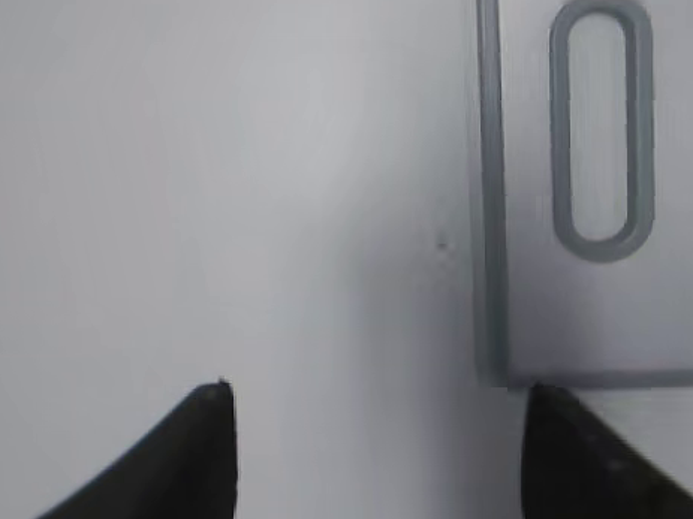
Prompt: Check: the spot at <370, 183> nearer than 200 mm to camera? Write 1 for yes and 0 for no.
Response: 0

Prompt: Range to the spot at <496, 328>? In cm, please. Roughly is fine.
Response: About 32 cm.

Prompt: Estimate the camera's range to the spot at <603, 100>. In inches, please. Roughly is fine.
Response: About 12 in.

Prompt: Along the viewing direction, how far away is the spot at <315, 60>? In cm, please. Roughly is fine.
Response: Depth: 31 cm.

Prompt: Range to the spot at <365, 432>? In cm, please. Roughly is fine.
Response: 33 cm or so.

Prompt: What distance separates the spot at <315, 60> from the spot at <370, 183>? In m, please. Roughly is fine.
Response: I'd say 0.06 m.

